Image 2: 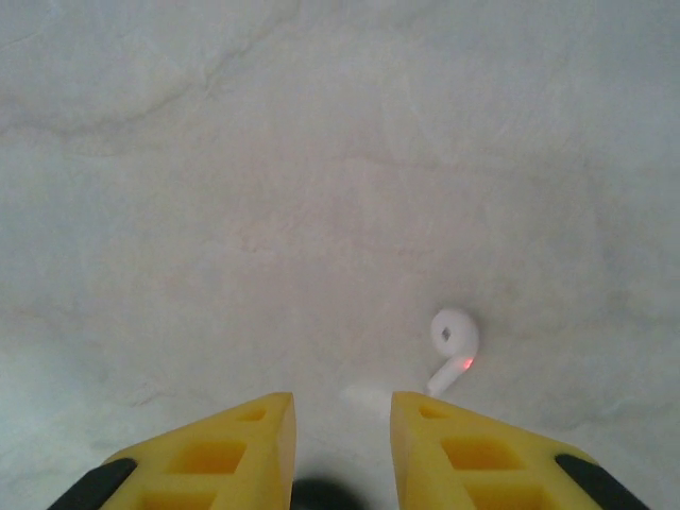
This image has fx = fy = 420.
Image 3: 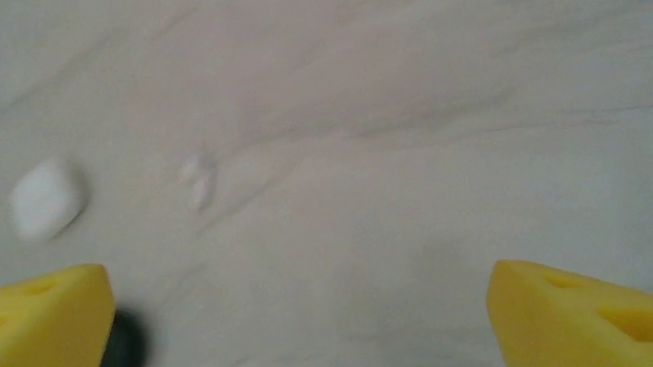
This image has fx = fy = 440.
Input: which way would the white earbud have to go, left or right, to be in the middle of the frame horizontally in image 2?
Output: left
